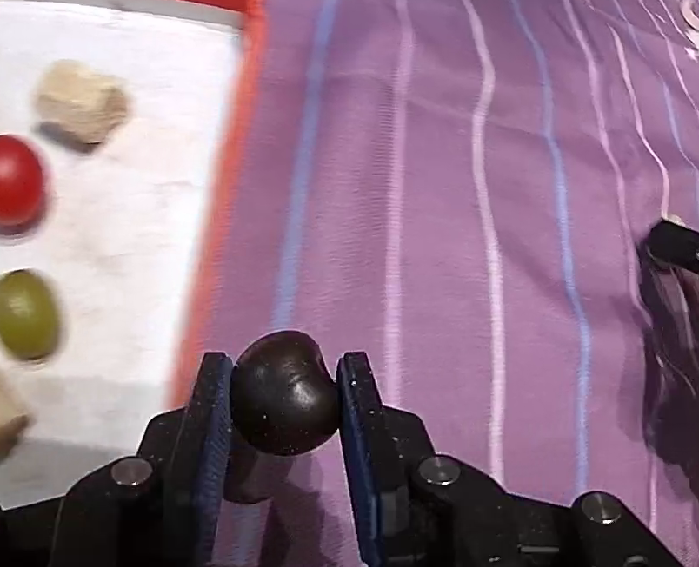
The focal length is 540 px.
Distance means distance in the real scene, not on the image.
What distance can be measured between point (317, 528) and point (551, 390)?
0.350 ft

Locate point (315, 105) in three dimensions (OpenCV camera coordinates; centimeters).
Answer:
(-1.4, -7.7, 22.3)

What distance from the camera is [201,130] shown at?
0.667 ft

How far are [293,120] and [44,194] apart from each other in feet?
0.350

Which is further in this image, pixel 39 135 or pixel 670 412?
pixel 670 412

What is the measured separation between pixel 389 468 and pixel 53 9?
255 mm

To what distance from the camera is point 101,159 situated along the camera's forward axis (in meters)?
0.185

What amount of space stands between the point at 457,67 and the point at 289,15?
90 mm

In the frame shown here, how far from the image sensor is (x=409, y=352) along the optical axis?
193mm

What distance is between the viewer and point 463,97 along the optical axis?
0.250 m

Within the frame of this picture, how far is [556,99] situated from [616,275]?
0.106 m

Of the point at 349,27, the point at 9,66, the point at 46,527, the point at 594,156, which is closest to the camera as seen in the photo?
the point at 46,527

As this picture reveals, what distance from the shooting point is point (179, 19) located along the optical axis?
22.3 centimetres

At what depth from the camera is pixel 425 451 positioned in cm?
8.8

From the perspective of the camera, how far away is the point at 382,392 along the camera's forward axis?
0.601 ft

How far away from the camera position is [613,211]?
255mm

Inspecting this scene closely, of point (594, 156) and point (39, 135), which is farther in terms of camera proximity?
point (594, 156)

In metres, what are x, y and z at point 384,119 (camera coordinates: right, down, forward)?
(0.017, -0.072, 0.229)

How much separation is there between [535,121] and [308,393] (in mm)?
215

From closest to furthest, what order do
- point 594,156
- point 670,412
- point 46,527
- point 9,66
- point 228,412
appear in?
1. point 46,527
2. point 228,412
3. point 9,66
4. point 670,412
5. point 594,156

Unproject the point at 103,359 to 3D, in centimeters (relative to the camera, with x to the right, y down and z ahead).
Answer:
(-7.9, 2.6, 15.9)

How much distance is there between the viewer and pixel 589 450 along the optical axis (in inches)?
7.79

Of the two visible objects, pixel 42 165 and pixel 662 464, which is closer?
pixel 42 165
